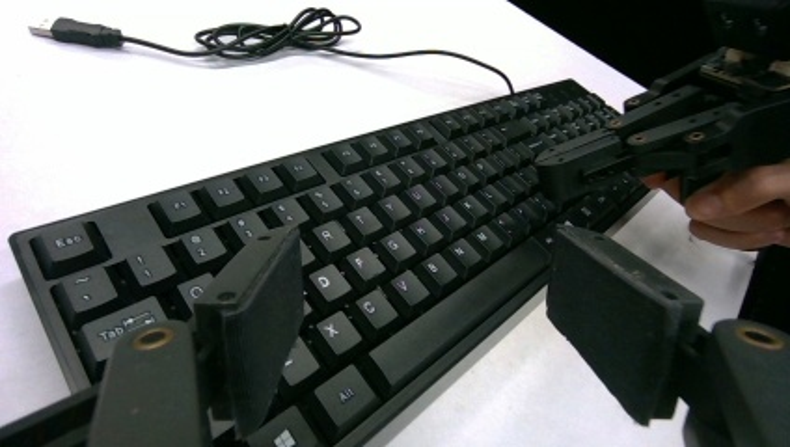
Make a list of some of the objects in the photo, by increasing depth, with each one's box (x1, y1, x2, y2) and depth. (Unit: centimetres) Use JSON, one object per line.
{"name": "black keyboard", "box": [9, 80, 647, 445], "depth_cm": 19.3}
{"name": "black USB cable", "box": [30, 7, 514, 95], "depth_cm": 32.4}

